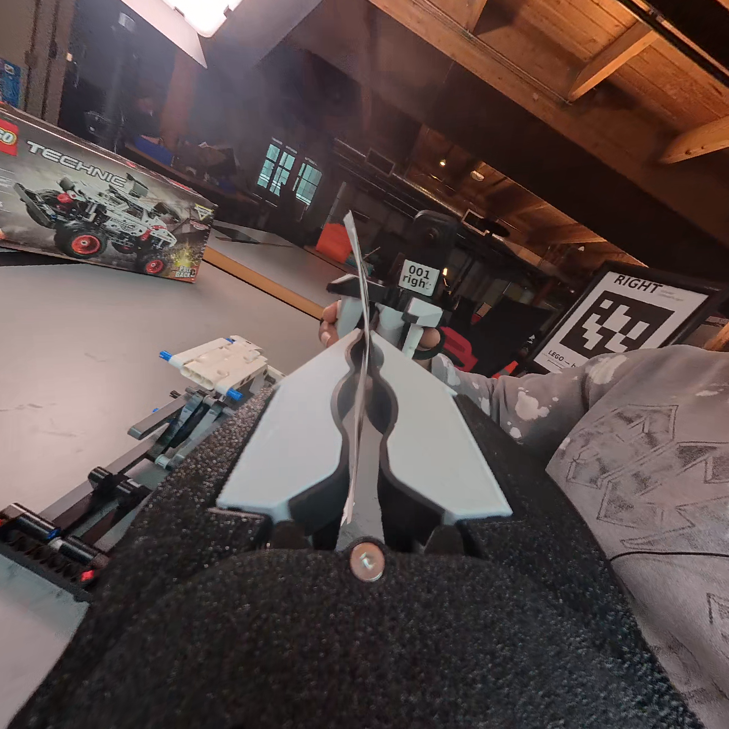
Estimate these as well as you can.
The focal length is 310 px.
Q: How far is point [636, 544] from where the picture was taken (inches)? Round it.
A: 9in
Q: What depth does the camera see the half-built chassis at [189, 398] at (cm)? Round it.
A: 23cm
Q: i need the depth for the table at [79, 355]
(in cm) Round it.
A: 27cm
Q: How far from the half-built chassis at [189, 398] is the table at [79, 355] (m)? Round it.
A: 0.14m
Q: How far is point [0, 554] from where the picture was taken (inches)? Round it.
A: 5in
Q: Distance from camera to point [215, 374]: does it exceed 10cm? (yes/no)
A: yes
